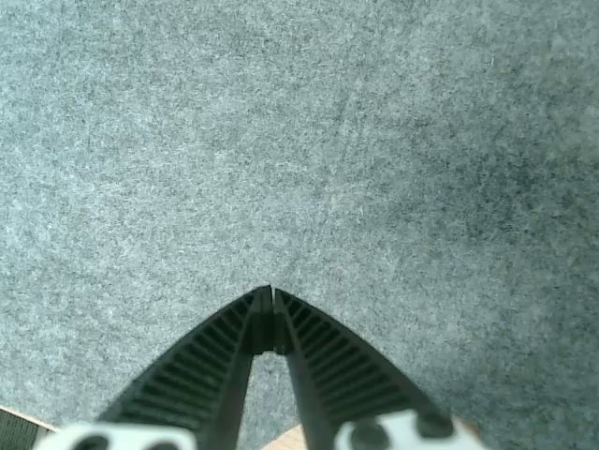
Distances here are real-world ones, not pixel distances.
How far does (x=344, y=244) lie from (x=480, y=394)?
4.37 inches

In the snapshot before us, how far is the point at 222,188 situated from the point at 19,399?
0.619 ft

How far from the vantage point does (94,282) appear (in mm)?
257

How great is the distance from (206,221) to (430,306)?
0.135 m

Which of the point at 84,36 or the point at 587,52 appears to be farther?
the point at 84,36

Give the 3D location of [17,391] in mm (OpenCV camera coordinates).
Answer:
(-178, 105, 267)

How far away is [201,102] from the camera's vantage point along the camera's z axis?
24.1cm

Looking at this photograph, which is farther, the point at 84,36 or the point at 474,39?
the point at 84,36

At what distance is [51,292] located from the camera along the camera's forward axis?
0.260 metres

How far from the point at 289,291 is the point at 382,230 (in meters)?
0.063

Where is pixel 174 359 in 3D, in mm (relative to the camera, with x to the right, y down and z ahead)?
(-27, 30, 94)

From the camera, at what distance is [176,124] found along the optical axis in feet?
0.799

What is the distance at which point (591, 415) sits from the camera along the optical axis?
228mm

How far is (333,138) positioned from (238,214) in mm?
69

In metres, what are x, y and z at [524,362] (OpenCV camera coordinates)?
(0.123, 0.074, 0.230)

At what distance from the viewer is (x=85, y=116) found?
25.0cm

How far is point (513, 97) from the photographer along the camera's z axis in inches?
8.67

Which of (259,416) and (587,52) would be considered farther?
(259,416)

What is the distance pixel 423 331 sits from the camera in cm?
23.4

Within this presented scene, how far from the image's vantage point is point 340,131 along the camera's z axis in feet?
0.762
